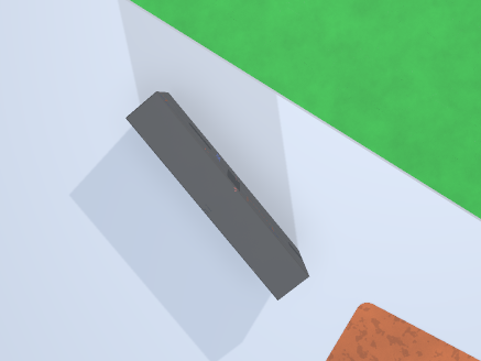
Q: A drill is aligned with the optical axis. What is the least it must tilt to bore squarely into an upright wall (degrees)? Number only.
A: 82
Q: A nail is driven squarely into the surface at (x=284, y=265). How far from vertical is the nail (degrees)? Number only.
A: 0
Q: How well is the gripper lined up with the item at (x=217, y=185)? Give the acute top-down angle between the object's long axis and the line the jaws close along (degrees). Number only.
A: 49
